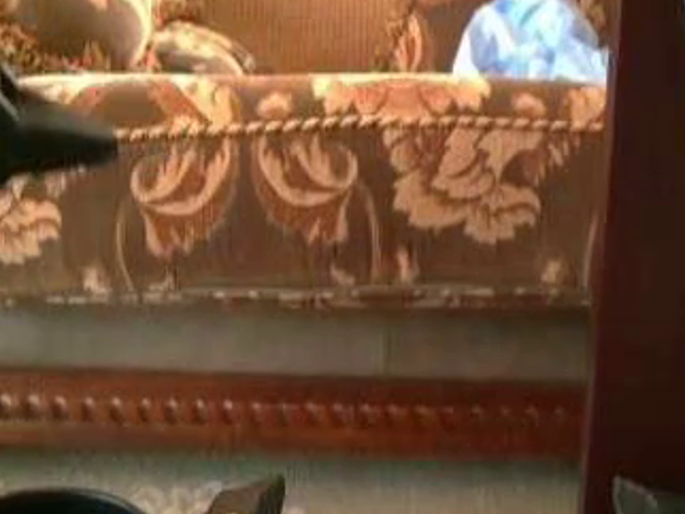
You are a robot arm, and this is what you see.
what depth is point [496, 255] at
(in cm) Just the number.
85.7
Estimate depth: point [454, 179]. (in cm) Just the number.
86.2
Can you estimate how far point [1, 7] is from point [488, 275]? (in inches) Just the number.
29.2
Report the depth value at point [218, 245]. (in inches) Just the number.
35.0
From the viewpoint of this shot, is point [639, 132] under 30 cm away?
no
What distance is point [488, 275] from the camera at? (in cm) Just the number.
86.0
